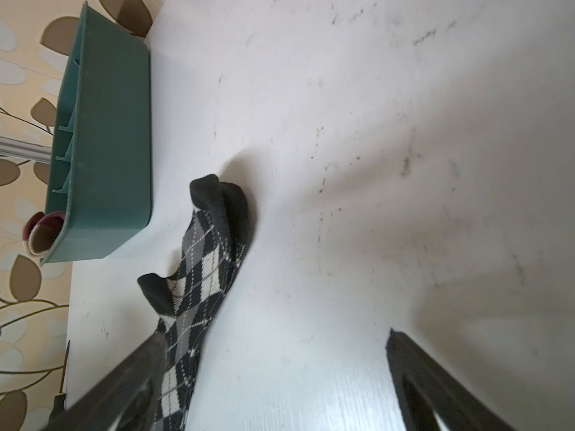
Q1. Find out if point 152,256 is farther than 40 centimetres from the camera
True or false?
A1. False.

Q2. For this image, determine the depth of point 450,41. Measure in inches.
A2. The range from the camera to point 450,41 is 4.2 inches.

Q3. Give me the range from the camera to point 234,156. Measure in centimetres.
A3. Relative to the camera, point 234,156 sits at a depth of 20.1 centimetres.

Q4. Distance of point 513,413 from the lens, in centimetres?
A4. The range from the camera to point 513,413 is 8.7 centimetres.

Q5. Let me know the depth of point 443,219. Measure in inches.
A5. The range from the camera to point 443,219 is 4.1 inches.

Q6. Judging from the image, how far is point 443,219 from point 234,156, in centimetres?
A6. The vector from point 443,219 to point 234,156 has a length of 15.4 centimetres.

